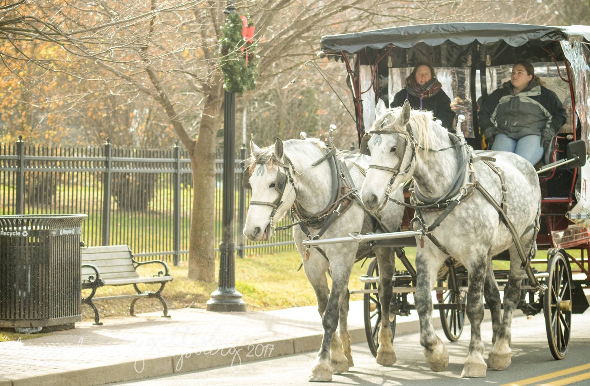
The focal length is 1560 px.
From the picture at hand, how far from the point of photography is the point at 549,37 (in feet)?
49.8

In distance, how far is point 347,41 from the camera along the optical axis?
16703mm

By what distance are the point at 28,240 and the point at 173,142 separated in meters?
28.9

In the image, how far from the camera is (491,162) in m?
14.9

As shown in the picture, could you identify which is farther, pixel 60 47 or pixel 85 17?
pixel 60 47

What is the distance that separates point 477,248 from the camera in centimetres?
1367

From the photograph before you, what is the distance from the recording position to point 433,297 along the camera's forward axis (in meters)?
24.5

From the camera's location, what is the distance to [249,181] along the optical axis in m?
14.0

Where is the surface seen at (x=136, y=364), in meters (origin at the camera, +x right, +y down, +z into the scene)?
(-1.47, 1.59, 14.41)

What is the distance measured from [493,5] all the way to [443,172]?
70.8 ft

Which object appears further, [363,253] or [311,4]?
[311,4]

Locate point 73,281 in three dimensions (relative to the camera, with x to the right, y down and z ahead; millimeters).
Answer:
(-2557, 1029, 18062)

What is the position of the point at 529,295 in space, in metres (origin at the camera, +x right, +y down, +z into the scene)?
(2.52, 1.10, 16.73)

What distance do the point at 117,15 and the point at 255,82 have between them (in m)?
3.89

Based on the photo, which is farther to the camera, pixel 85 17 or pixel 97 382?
pixel 85 17

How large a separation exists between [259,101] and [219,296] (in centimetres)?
3259

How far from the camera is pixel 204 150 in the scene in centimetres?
2553

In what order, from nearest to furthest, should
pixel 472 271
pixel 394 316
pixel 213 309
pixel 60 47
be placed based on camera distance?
1. pixel 472 271
2. pixel 394 316
3. pixel 213 309
4. pixel 60 47

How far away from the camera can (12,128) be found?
129ft

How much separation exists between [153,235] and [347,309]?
14242mm

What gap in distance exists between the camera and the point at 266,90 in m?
28.7

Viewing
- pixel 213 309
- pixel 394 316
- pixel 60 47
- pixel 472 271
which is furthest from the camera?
pixel 60 47

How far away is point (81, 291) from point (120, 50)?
321 centimetres
